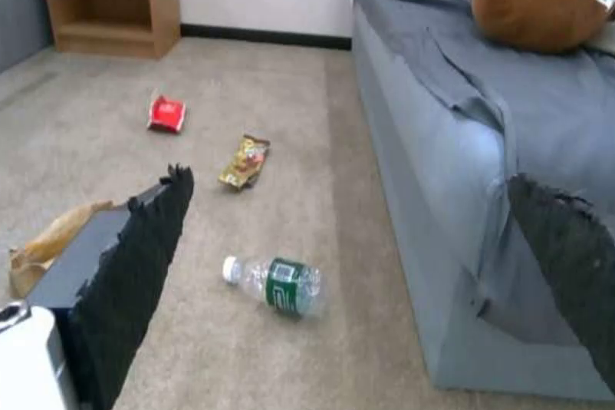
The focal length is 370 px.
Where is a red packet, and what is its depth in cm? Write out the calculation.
Location: (167, 114)
Opposite edges: (148, 110), (184, 117)
Apparent span = sqrt((184 - 148)^2 + (117 - 110)^2) = 37 px
Real span: about 9.8 cm
Distance = focal length * real span / apparent span = 370 * 9.8 / 37 = 98.0 cm
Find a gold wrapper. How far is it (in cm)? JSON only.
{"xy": [244, 161], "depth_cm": 94.3}
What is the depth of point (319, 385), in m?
0.524
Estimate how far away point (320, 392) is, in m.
0.516
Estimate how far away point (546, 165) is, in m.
0.345
